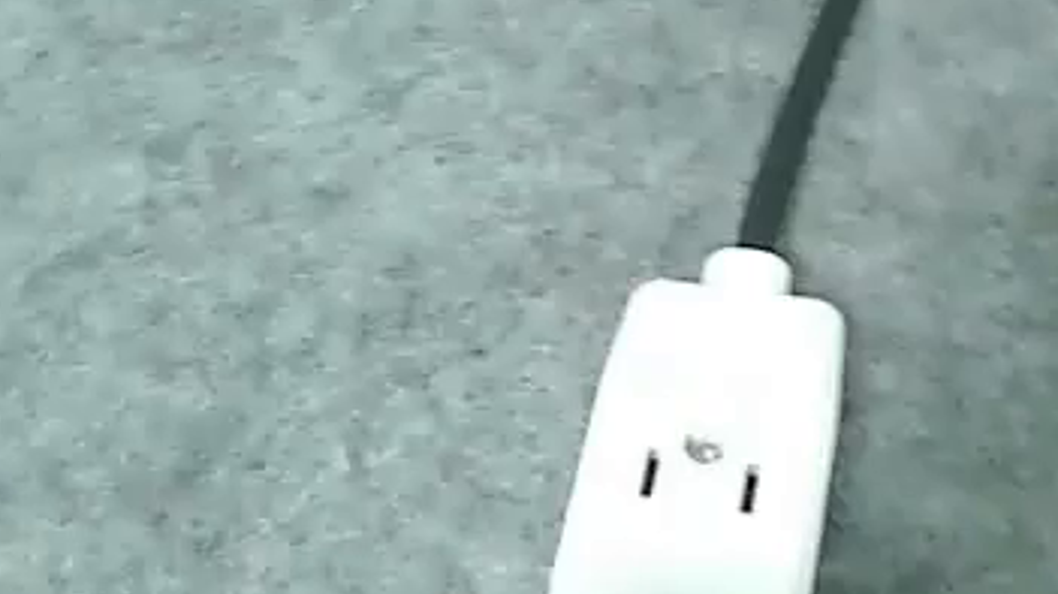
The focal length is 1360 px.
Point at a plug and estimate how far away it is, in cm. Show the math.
Location: (697, 508)
Edges: (585, 443), (828, 489)
Size in pixels = √((828 - 585)² + (489 - 443)²) = 247 px
Physical size ≈ 2.9 cm
Distance from the camera = focal length × physical size / size in pixels = 1360 × 2.9 / 247 = 16.0 cm
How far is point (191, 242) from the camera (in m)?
0.204
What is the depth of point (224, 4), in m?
0.218
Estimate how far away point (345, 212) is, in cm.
20.3
